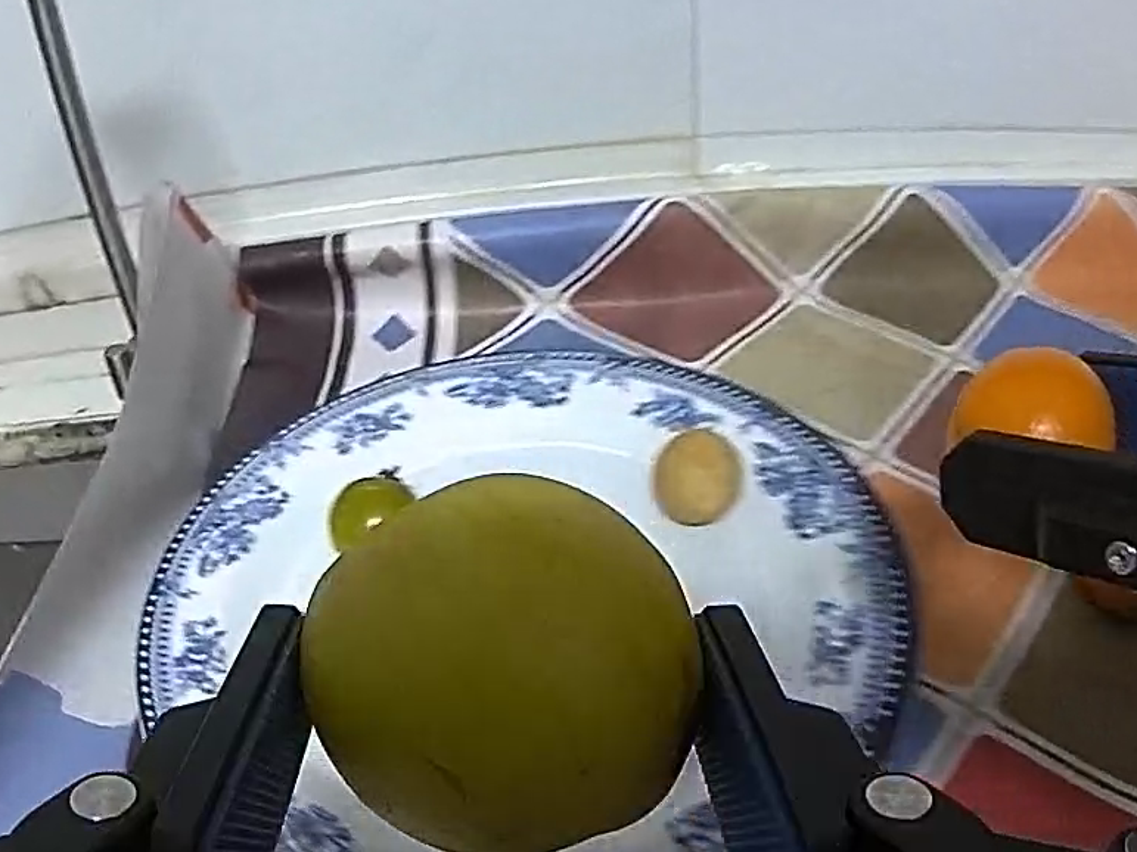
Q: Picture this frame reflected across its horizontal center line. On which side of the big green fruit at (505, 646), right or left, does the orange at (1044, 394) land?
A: right
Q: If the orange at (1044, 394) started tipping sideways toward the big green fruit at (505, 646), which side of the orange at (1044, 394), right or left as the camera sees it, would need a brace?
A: left
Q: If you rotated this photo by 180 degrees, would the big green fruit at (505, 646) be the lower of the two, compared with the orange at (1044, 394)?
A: no
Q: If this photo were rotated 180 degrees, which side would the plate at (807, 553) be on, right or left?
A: left
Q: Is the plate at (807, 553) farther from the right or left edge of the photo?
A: left
